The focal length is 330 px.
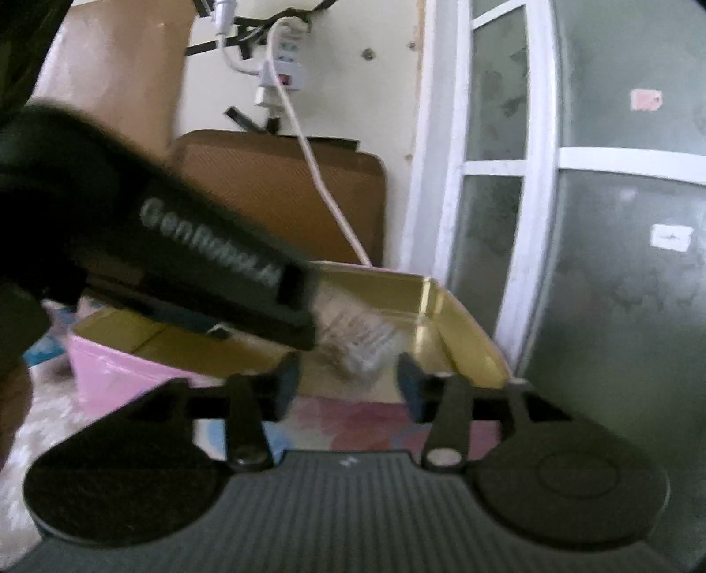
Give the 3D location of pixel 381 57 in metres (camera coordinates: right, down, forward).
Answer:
(0.050, -0.396, 0.463)

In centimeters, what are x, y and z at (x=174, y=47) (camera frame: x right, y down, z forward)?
(-27.7, -37.3, 34.7)

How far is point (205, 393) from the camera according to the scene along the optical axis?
0.260 feet

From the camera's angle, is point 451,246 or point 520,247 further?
point 451,246

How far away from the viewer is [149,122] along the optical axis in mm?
373

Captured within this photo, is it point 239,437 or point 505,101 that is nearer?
point 239,437

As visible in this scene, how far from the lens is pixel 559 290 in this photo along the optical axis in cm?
28.0

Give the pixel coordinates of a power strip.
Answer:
(285, 73)

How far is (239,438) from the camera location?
0.062m

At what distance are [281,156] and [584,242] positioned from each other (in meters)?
0.403

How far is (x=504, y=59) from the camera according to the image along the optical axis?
0.356 meters

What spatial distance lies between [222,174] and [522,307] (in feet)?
1.385

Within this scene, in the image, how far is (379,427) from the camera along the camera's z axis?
0.142 meters

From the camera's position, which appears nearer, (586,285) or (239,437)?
(239,437)

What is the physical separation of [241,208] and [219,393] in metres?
0.408

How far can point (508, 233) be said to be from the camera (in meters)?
0.386

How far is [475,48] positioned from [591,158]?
0.342 metres

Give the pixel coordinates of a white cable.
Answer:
(318, 176)

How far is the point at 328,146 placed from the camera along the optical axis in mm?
464
